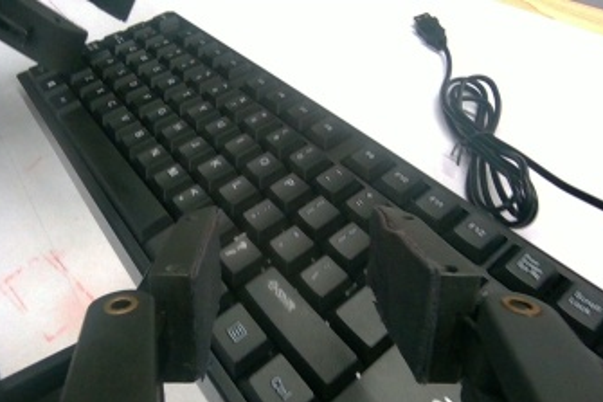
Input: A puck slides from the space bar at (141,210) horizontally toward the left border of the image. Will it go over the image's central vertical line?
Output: No
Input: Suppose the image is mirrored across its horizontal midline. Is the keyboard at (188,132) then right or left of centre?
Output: Left
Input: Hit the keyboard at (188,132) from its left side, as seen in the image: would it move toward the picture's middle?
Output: Yes
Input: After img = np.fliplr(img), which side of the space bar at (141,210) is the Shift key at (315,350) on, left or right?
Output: Left
